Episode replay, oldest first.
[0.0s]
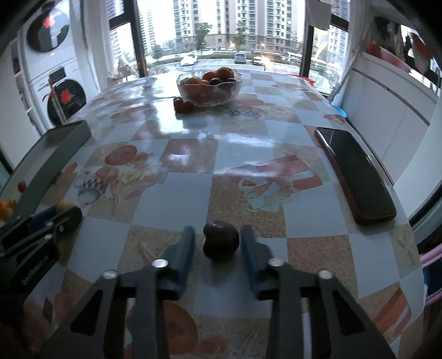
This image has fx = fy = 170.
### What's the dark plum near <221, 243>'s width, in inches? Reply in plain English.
It's about 0.9 inches across.

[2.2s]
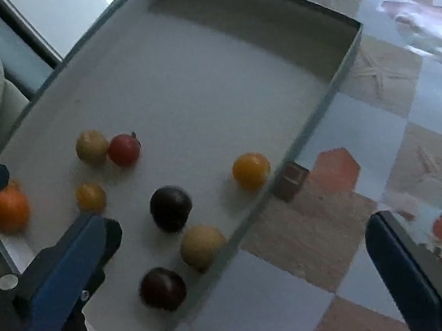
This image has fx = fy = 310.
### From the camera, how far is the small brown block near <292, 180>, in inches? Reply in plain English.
The small brown block near <292, 180> sits about 7.8 inches away.

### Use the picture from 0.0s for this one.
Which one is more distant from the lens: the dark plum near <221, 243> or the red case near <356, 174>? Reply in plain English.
The red case, I'd say.

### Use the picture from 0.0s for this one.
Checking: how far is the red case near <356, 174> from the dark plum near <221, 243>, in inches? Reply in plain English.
7.0 inches

